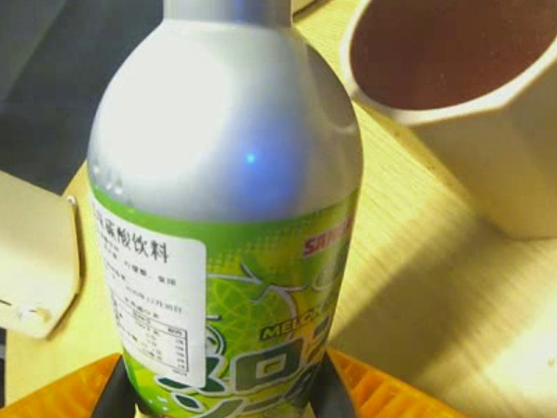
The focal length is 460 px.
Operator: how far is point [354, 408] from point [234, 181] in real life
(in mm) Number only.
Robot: 79
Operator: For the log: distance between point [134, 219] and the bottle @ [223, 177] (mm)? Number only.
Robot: 20
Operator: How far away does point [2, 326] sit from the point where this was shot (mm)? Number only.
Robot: 397
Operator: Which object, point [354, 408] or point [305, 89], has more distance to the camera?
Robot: point [354, 408]
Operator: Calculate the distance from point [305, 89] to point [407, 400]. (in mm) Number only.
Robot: 98
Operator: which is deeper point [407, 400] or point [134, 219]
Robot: point [407, 400]
